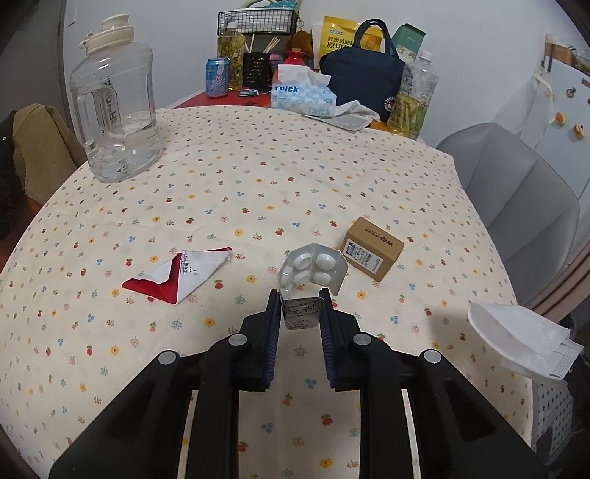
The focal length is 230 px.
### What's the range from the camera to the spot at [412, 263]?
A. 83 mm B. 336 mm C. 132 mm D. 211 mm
D. 211 mm

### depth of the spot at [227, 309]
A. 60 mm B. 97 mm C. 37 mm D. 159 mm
D. 159 mm

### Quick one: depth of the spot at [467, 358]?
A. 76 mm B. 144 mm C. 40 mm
B. 144 mm

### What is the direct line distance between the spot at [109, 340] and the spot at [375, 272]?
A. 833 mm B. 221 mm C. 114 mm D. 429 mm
B. 221 mm

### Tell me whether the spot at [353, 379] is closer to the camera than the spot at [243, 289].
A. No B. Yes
B. Yes

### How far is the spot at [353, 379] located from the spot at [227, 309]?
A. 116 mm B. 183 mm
A. 116 mm

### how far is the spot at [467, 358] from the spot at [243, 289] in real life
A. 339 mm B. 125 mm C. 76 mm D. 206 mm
D. 206 mm

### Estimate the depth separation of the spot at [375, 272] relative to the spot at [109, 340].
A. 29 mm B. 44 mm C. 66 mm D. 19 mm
C. 66 mm

